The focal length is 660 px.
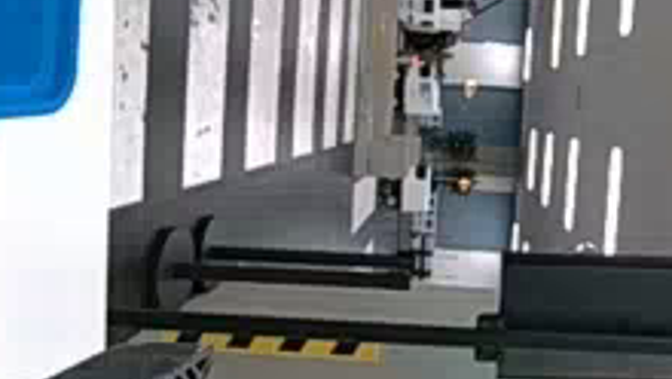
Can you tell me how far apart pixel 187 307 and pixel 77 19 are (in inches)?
89.49

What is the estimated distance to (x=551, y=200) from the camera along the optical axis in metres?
8.89

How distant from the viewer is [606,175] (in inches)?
248.32

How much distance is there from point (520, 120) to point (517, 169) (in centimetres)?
76.9

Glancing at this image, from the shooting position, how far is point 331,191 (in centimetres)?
523.5

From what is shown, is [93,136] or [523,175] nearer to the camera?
[93,136]

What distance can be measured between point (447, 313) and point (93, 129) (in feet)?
6.57

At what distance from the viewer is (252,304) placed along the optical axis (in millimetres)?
2500

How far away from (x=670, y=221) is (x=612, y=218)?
150.9 centimetres

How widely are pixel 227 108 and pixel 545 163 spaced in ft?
24.30

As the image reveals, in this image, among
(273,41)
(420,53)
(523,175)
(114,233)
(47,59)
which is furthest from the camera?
(523,175)

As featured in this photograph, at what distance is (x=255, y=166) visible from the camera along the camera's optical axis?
3326 millimetres

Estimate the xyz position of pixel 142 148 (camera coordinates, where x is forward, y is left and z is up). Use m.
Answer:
(2.189, 0.587, 0.133)

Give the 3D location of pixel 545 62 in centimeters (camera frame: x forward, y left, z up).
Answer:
(969.2, -319.4, 194.4)

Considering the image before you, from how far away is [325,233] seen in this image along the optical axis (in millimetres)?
5050

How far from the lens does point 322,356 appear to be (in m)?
2.31

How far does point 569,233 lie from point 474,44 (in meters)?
3.71

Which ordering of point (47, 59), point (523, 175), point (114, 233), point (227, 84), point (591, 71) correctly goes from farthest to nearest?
1. point (523, 175)
2. point (591, 71)
3. point (227, 84)
4. point (114, 233)
5. point (47, 59)

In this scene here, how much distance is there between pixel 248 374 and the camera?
92.59 inches

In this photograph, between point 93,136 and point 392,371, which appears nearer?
point 93,136

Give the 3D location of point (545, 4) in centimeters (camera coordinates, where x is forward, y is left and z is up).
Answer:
(960.7, -318.3, 283.5)

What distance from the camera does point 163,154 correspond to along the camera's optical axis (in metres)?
2.33
